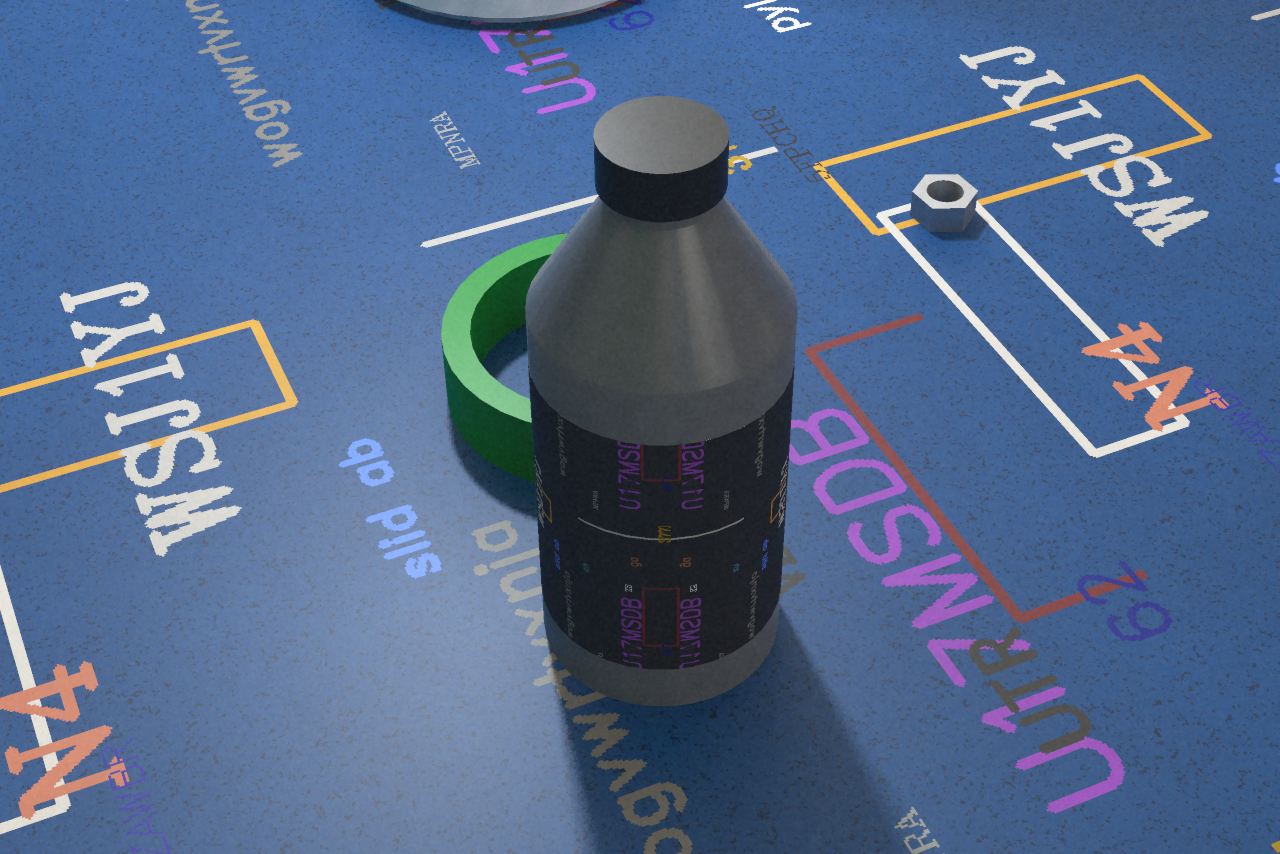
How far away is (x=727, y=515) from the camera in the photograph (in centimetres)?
48.0

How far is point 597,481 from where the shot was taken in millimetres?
472

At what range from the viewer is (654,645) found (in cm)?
50.7

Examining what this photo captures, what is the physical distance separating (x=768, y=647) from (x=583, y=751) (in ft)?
0.193

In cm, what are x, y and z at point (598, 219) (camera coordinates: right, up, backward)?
(-0.9, 4.7, -44.9)

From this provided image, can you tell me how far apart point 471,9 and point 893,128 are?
17.1 centimetres

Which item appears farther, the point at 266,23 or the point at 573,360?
the point at 266,23

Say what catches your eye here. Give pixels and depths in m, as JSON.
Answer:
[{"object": "nut", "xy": [943, 203], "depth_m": 0.667}]

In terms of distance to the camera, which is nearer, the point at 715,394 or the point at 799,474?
the point at 715,394

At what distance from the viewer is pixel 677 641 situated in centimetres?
50.6

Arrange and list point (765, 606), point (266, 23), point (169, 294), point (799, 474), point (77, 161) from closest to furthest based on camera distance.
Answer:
point (765, 606) → point (799, 474) → point (169, 294) → point (77, 161) → point (266, 23)

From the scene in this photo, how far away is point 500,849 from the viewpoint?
0.491m

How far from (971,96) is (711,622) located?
0.303m

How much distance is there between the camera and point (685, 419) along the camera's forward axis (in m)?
0.454

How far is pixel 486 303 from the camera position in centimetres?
61.5

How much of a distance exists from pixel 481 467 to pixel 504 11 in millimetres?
243

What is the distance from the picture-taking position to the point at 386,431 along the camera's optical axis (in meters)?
0.602

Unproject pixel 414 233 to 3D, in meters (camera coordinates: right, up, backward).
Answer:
(-0.076, 0.066, -0.673)
